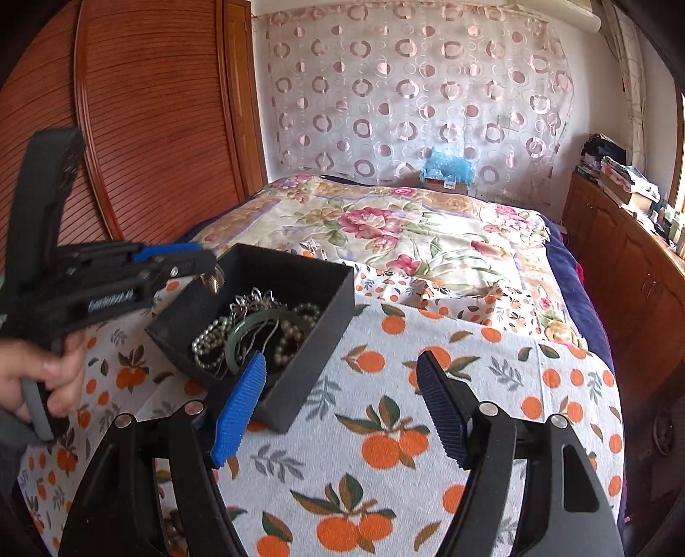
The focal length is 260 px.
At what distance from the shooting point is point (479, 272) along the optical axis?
28.59 inches

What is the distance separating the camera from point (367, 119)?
1.615 meters

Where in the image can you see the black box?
[329, 300]

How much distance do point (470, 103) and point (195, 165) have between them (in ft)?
5.551

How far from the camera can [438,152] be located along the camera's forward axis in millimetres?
1621

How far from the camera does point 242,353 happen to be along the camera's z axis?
0.199 meters

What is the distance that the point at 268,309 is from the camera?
0.723 ft

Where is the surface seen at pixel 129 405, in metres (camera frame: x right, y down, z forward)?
(-0.198, 0.108, 0.167)

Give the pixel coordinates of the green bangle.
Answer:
(244,330)

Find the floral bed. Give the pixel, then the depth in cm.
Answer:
[406,240], 88.0 cm

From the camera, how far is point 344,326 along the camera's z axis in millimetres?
222

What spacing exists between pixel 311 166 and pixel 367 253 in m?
1.527

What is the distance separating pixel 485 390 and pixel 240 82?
2.321 m

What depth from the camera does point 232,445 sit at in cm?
7.1

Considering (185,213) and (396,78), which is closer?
(185,213)

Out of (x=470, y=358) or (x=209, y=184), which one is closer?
(x=470, y=358)

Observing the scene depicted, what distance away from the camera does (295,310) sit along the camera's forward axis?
9.50 inches

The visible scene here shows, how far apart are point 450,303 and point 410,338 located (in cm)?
37.5

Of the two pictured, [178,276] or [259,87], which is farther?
[259,87]

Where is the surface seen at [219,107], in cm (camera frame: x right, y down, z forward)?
(-55.9, -83.1, 90.5)
